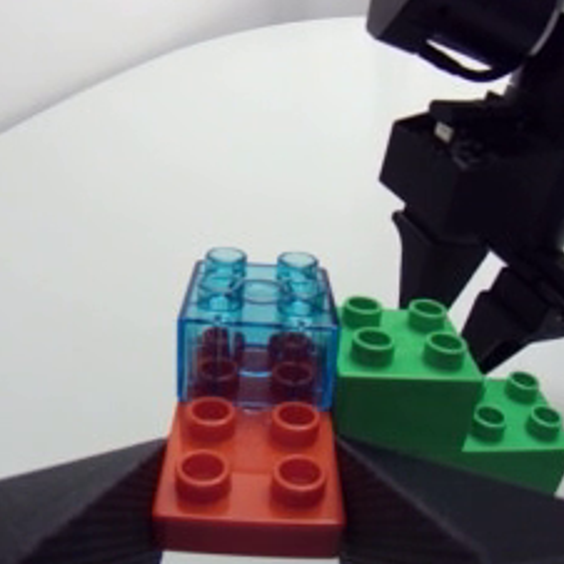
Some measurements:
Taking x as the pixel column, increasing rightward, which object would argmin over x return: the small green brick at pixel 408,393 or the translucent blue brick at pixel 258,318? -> the translucent blue brick
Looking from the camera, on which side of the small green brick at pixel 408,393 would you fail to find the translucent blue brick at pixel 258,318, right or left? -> right
